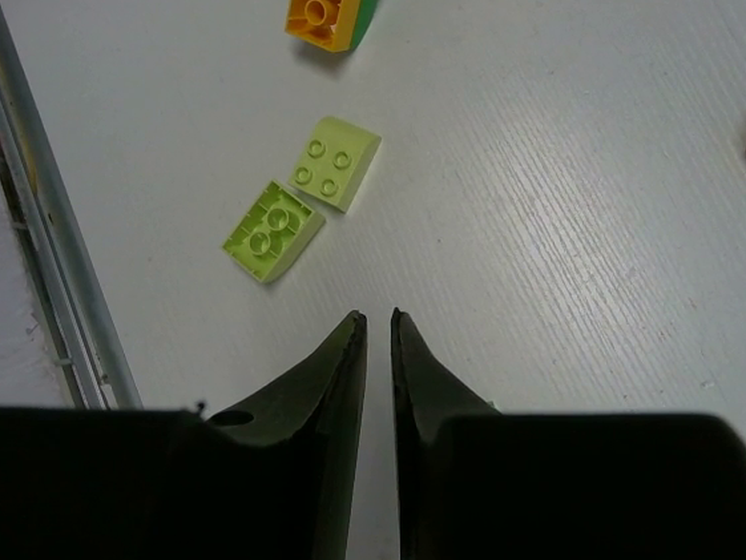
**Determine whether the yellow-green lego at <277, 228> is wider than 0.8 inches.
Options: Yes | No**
Yes

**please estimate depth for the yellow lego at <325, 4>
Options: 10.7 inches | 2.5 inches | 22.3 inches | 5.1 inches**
10.7 inches

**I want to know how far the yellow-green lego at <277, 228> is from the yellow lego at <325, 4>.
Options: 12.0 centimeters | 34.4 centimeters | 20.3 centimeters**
12.0 centimeters

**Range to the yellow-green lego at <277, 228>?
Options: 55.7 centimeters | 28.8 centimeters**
28.8 centimeters

